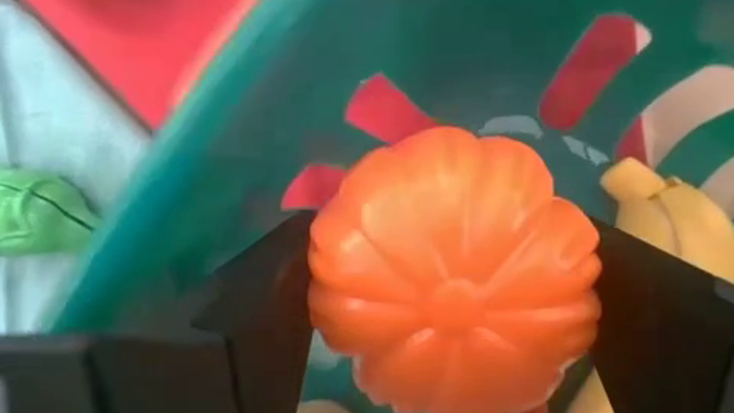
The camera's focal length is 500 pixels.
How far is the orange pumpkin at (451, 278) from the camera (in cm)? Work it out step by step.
True span ≈ 4.8 cm
Edge pixels: (313, 278), (597, 278)
Span in pixels = 597 − 313 = 284 px
Distance from the camera = focal length × true span ÷ span in pixels = 500 × 4.8 ÷ 284 = 8.5 cm
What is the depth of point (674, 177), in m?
0.142
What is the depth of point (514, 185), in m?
0.085
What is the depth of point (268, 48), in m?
0.078
